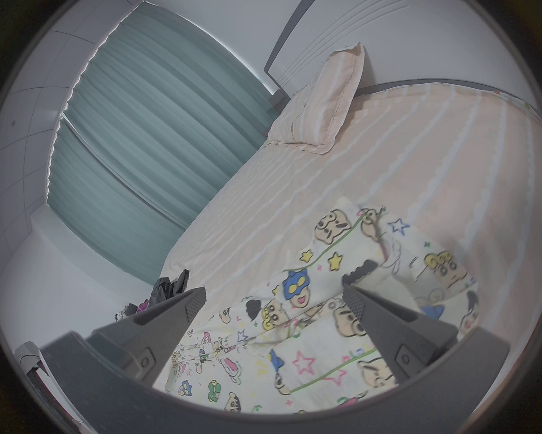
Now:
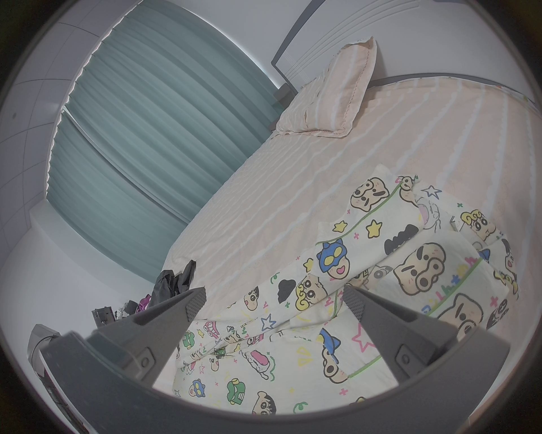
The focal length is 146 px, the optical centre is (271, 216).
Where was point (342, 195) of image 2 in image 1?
[313, 221]
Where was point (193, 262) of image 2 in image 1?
[186, 271]
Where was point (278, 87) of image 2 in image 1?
[272, 93]
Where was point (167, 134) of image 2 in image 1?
[163, 142]
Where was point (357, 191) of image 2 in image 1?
[321, 223]
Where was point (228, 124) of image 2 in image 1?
[223, 131]
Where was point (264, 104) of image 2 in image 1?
[258, 111]
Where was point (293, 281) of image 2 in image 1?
[259, 303]
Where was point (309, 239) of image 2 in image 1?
[279, 263]
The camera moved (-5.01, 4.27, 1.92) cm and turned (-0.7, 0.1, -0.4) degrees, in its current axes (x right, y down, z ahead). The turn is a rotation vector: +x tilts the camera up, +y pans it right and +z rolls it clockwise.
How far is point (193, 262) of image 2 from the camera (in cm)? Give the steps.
Match in image 1: (186, 271)
Lens distortion: too large to triangulate
Estimated depth ≈ 55.0 cm
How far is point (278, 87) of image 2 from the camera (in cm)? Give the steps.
Match in image 1: (272, 93)
Lens distortion: too large to triangulate
Estimated depth ≈ 115.8 cm
